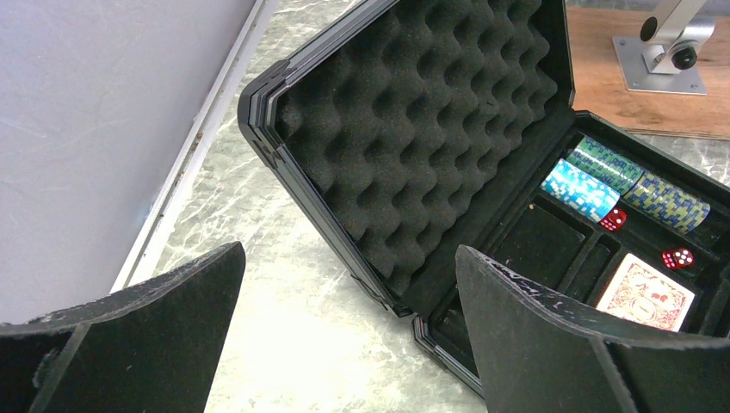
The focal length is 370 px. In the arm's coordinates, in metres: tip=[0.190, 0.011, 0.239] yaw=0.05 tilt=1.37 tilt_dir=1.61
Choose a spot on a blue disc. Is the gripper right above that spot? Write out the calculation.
Blue disc: at (571, 185)
Spot straight below the gripper: (350, 338)
Error right in the image ≈ 0.225 m
Error up in the image ≈ 0.145 m
Image right, in the arm's axes = (cos(yaw), sin(yaw)) = (cos(0.05), sin(0.05)) = (0.999, 0.050)
Image up, in the arm's axes = (-sin(yaw), cos(yaw)) = (-0.050, 0.999)
Move = error right * image right + error up * image up = 0.225 * (0.999, 0.050) + 0.145 * (-0.050, 0.999) = (0.218, 0.156) m
New position = tip + move = (0.190, 0.011) + (0.218, 0.156) = (0.408, 0.167) m
Distance to move = sqrt(0.218^2 + 0.156^2) = 0.268 m
Lined up (within 0.02 m)? 0.268 >= 0.02, so no
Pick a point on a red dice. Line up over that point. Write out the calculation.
Red dice: at (677, 258)
Spot straight below the gripper: (350, 338)
Error right in the image ≈ 0.323 m
Error up in the image ≈ 0.073 m
Image right, in the arm's axes = (cos(yaw), sin(yaw)) = (cos(0.05), sin(0.05)) = (0.999, 0.050)
Image up, in the arm's axes = (-sin(yaw), cos(yaw)) = (-0.050, 0.999)
Move = error right * image right + error up * image up = 0.323 * (0.999, 0.050) + 0.073 * (-0.050, 0.999) = (0.319, 0.089) m
New position = tip + move = (0.190, 0.011) + (0.319, 0.089) = (0.509, 0.100) m
Distance to move = sqrt(0.319^2 + 0.089^2) = 0.331 m
Lined up to begin with (within 0.02 m)? 0.331 >= 0.02, so no
